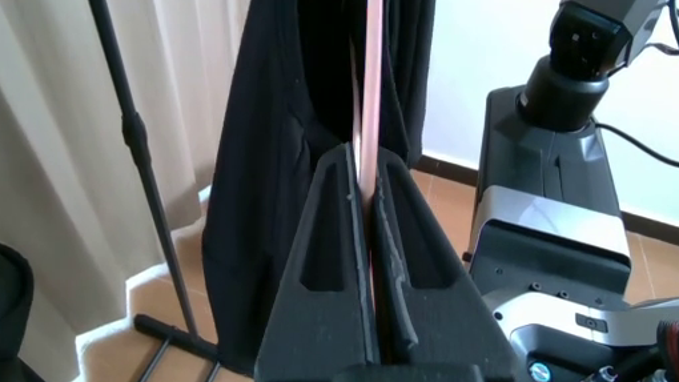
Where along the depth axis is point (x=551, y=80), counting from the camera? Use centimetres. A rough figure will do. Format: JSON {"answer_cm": 50}
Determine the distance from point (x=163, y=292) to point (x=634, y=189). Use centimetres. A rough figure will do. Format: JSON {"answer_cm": 157}
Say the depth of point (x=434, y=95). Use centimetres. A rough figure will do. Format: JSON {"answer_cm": 147}
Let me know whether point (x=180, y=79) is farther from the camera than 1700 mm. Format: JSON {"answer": false}
